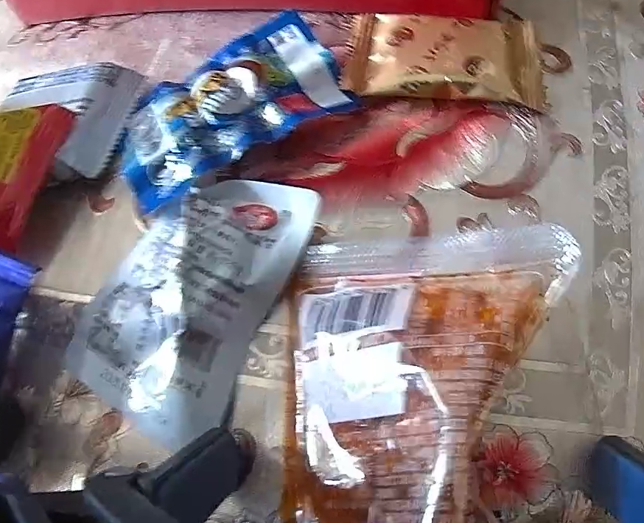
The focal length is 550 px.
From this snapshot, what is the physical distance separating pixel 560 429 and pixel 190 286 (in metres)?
0.114

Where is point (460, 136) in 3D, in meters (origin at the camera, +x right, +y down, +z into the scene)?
(0.048, -0.045, 0.188)

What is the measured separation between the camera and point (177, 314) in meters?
0.156

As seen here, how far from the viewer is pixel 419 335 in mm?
125

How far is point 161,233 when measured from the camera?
175 mm

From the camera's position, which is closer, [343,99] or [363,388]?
[363,388]

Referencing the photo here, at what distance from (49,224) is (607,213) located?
0.683 feet

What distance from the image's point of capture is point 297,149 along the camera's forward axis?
19.6 cm

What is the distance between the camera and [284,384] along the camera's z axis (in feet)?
0.514

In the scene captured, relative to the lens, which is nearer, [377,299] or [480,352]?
[480,352]

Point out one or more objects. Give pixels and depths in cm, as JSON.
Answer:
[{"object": "gold packet", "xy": [445, 59], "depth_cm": 19.6}]

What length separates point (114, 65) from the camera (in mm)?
219

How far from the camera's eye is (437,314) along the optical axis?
0.128m

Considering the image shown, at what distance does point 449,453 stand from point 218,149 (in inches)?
4.95

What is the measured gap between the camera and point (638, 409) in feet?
0.444

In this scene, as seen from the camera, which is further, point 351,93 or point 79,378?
point 351,93

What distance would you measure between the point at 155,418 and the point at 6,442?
5.4 cm

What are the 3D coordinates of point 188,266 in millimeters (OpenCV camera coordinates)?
(-40, 1, 161)
